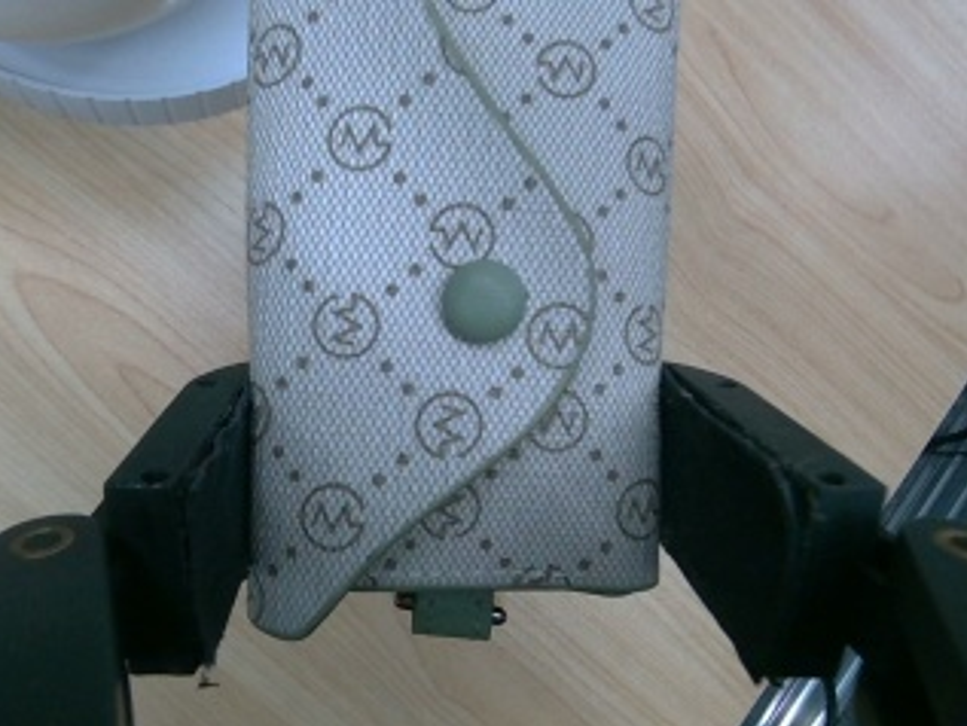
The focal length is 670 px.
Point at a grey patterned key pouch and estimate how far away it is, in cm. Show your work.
Pixel: (465, 117)
Edge pixels: (251, 318), (660, 318)
Apparent span = 660 - 251 = 409 px
Actual span ~ 5.3 cm
Depth = focal length * actual span / apparent span = 670 * 5.3 / 409 = 8.7 cm
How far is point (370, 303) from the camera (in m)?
0.083
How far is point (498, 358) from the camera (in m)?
0.084
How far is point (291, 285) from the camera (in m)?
0.084
